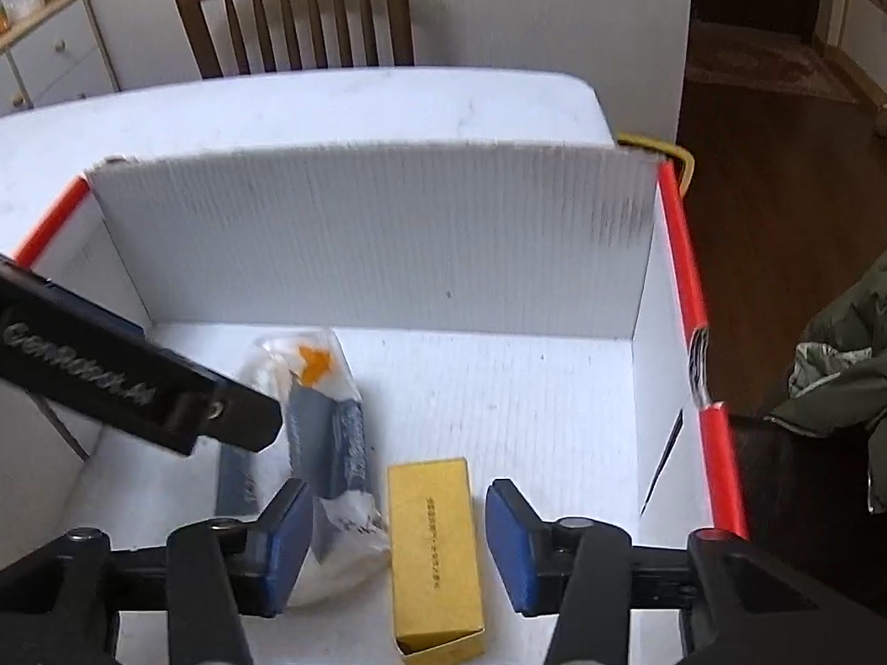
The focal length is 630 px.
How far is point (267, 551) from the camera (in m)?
0.094
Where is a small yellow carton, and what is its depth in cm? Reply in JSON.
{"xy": [436, 574], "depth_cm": 20.4}
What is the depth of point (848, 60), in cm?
199.1
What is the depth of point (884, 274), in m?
0.463
